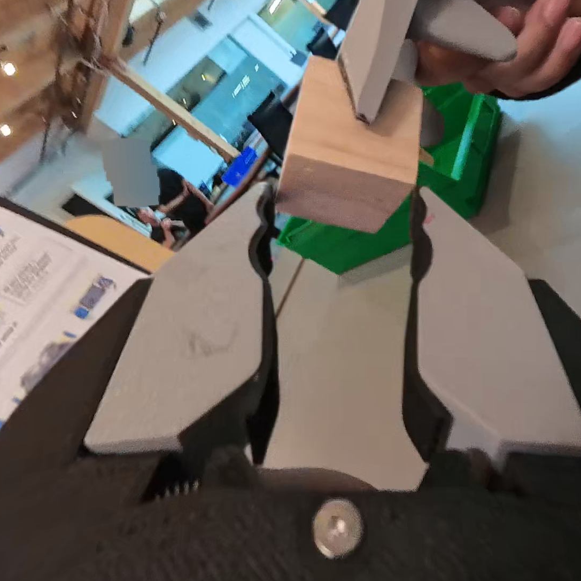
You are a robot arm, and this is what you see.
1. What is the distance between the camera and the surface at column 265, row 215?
11.8 cm.
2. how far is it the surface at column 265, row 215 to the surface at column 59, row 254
53.6 cm.
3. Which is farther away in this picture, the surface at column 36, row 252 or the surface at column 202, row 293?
The surface at column 36, row 252.
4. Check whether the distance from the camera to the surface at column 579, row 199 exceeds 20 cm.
Yes.
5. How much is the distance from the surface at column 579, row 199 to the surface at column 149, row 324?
34.9 cm.
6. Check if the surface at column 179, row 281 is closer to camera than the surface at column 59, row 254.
Yes.
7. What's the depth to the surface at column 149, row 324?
8.7 cm.
